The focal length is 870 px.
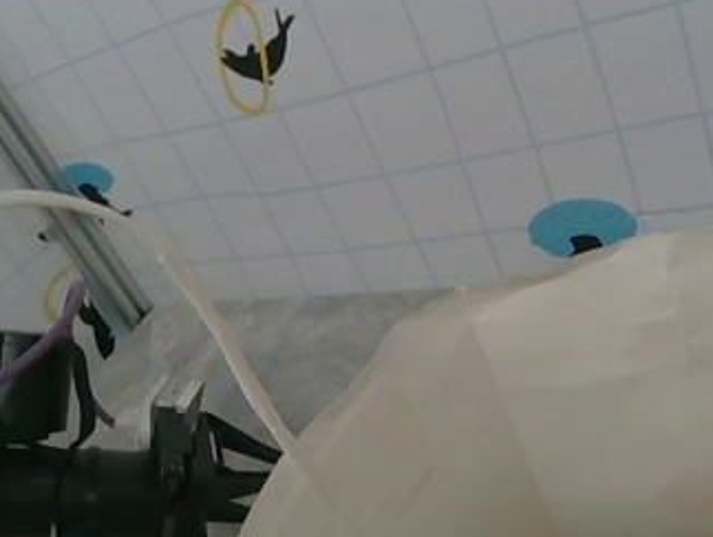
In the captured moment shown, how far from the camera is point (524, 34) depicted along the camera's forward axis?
61.3cm

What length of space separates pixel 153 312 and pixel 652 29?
2.079 ft

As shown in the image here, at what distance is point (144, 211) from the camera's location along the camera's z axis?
3.073 ft

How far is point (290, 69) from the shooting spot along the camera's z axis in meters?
0.726

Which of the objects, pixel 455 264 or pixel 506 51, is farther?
pixel 455 264

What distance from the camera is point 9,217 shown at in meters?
0.938

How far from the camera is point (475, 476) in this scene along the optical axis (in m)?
0.262

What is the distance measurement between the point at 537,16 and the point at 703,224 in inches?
7.75

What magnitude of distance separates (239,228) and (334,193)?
136mm

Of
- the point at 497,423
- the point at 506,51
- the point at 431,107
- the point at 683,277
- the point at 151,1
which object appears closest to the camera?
the point at 683,277

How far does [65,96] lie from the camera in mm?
877

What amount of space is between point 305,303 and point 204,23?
0.916 ft

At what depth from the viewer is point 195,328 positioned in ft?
2.987

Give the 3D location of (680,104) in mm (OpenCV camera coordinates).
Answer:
(222, -111, 591)

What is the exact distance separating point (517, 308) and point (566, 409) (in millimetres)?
43

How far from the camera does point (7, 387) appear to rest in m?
0.470

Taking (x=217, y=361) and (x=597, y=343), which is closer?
(x=597, y=343)

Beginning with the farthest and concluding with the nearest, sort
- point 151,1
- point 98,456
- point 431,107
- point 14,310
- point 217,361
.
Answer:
1. point 14,310
2. point 217,361
3. point 151,1
4. point 431,107
5. point 98,456

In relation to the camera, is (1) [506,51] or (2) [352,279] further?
(2) [352,279]

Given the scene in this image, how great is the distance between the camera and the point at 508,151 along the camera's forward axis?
0.679 meters

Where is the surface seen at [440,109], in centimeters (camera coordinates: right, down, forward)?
(6.6, -12.5, 68.3)

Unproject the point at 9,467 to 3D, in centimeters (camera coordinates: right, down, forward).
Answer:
(-19.2, 11.0, 47.3)

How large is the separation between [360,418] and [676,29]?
0.439 metres
